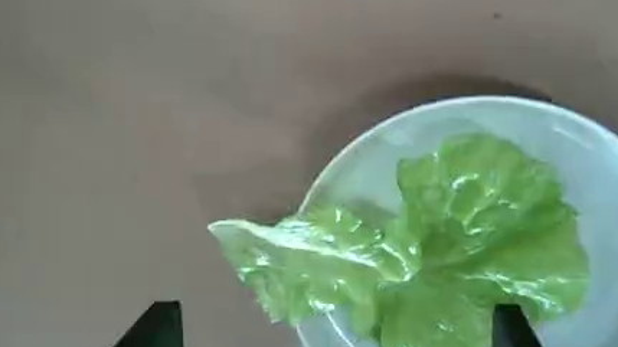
How far is the lettuce at (440,246) from the end of the gripper fingers? Report lengths in cm. Just the number.
11.2
